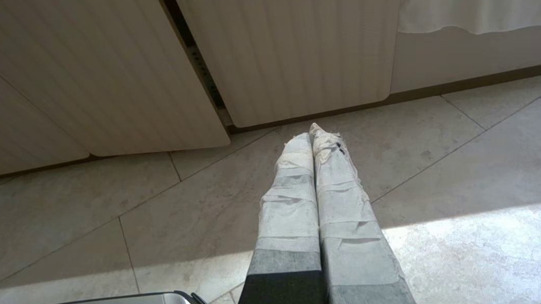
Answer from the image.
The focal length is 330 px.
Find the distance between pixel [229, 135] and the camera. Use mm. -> Close to 931 mm.
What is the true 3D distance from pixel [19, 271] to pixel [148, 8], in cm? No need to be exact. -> Roughly 74 cm in a straight line.
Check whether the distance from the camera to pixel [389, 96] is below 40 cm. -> no
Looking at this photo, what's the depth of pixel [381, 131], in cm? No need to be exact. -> Its depth is about 86 cm.
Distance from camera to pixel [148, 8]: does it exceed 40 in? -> no
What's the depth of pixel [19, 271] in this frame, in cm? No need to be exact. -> It's roughly 86 cm from the lens.
